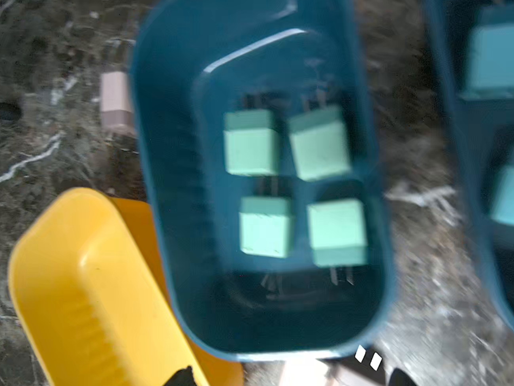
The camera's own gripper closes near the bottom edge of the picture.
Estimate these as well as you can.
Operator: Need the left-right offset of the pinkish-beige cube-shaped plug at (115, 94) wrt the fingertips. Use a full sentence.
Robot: The arm's lateral step to align the jaws with the pinkish-beige cube-shaped plug at (115, 94) is 15.2 cm left.
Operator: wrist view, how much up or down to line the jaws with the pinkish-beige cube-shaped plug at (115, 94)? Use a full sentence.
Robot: Seen from the wrist camera, the pinkish-beige cube-shaped plug at (115, 94) sits off the gripper axis vertically, at 8.0 cm up.
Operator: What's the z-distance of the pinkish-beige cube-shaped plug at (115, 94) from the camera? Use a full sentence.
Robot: The distance from the camera to the pinkish-beige cube-shaped plug at (115, 94) is 23.2 cm.
